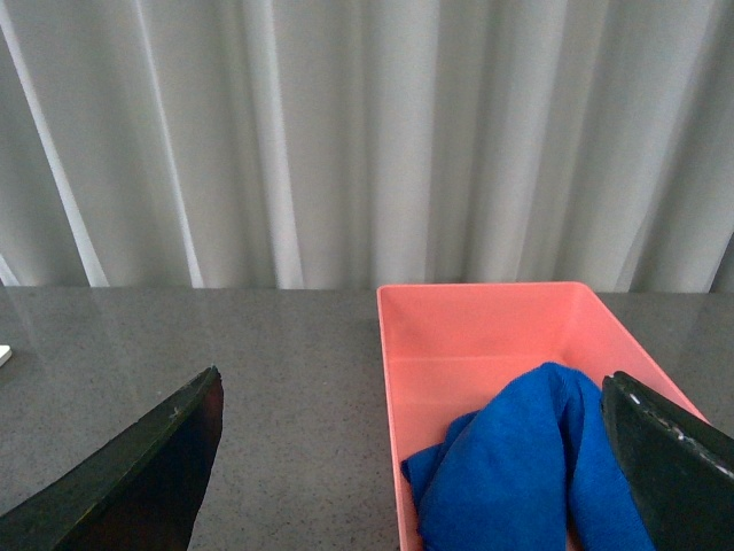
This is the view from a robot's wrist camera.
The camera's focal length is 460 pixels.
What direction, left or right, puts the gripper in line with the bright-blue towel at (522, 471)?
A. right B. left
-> A.
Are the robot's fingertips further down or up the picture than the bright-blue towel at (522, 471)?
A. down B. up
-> B.
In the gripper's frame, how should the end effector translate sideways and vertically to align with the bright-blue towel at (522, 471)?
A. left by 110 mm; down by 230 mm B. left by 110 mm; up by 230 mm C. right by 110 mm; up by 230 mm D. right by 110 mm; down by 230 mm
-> D.
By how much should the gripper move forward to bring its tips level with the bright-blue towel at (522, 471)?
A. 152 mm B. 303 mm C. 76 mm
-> A.
